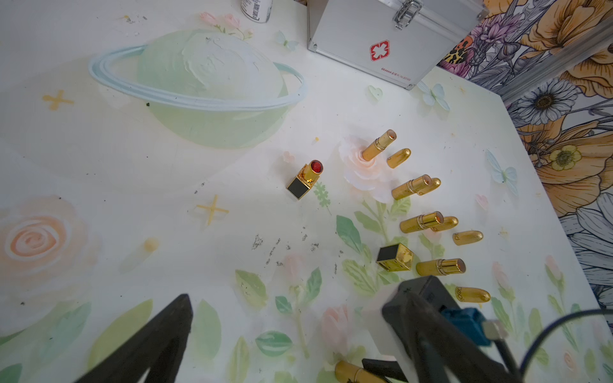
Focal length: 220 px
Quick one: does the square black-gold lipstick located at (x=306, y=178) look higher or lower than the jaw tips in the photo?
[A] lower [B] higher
B
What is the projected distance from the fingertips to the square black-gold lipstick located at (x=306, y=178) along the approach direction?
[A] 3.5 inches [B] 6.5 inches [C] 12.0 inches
B
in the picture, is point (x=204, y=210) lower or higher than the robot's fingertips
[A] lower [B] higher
B
